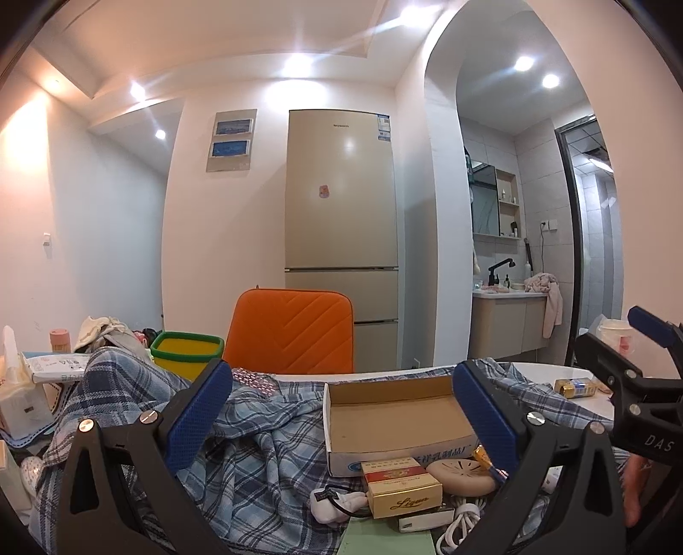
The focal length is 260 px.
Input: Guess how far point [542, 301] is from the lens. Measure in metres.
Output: 1.42 m
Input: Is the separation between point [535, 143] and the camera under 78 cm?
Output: No
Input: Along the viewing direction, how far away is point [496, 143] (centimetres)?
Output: 181 cm
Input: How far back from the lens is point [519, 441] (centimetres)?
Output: 5 cm
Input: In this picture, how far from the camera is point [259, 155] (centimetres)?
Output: 155 cm
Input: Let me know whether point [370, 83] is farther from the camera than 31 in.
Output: Yes
